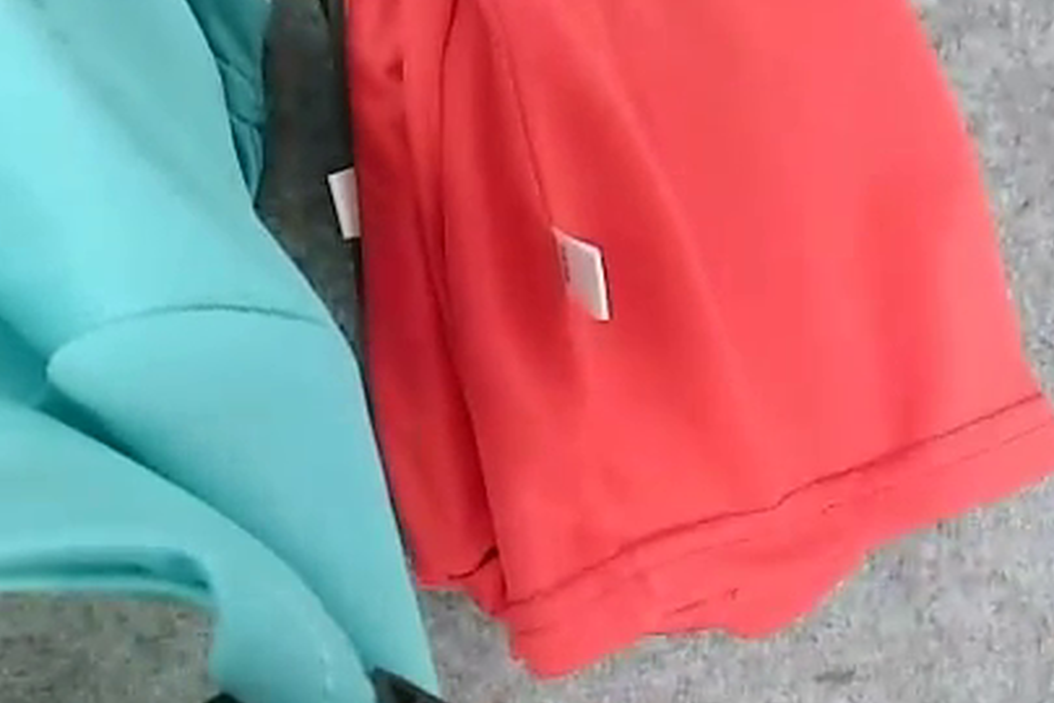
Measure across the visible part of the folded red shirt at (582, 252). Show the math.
Real span ~ 14.7 cm
Edge pixels: (359, 298), (979, 172)
Apparent span = sqrt((979 - 359)**2 + (298 - 172)**2) = 633 px
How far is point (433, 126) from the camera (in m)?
0.226
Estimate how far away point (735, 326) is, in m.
0.257
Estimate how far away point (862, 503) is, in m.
0.268
